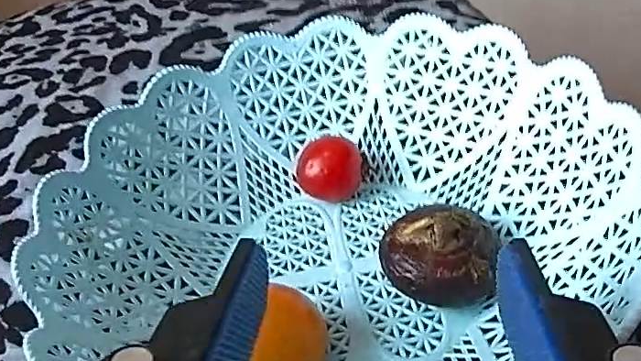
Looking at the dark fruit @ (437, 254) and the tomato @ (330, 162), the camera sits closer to the dark fruit.
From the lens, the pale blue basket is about 9.9in away.
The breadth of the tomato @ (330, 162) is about 1.1in.
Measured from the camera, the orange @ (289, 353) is 6.0in away.
